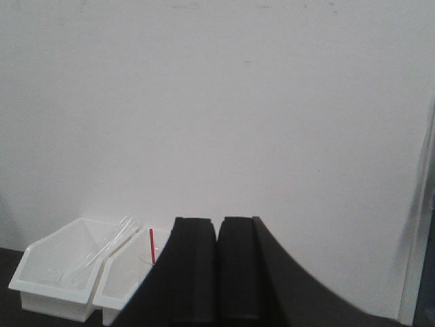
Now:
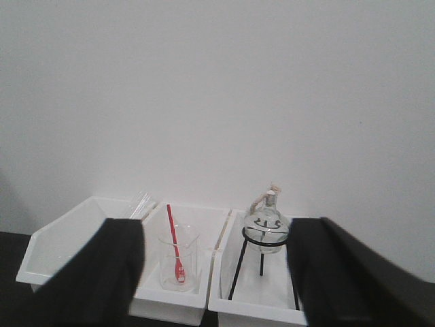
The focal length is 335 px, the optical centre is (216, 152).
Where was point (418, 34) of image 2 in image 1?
[368, 103]
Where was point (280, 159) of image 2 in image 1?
[252, 196]
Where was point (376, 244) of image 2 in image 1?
[330, 276]
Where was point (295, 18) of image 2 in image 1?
[271, 81]
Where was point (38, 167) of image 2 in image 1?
[34, 186]
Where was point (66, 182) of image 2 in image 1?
[58, 202]
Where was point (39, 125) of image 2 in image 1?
[41, 149]
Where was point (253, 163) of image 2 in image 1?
[229, 198]
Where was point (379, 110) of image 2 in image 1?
[335, 161]
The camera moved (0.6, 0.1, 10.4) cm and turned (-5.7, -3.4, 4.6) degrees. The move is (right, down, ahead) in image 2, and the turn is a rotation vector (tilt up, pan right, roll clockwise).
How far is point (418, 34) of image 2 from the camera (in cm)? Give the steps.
In image 1: (368, 103)
Lens distortion: small
Corrected for the turn = (368, 103) rotated by (5.7, 3.4, -4.6) degrees = (390, 53)
Disparity in x = 390 - 418 = -28 px
Pixels from centre = 390 - 216 = 174 px
Depth = (focal length * move right - pixels from centre * move ahead) / disparity = (335 * 0.6 - 174 * 10.4) / (-28) = (201 - 1809.6) / (-28) = -1608.6 / (-28) = 57.4 cm
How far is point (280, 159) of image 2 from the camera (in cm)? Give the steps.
In image 1: (252, 196)
Lens distortion: small
Corrected for the turn = (252, 196) rotated by (5.7, 3.4, -4.6) degrees = (274, 159)
Disparity in x = 274 - 280 = -6 px, too small to triangulate
Depth ~ 66.2 cm
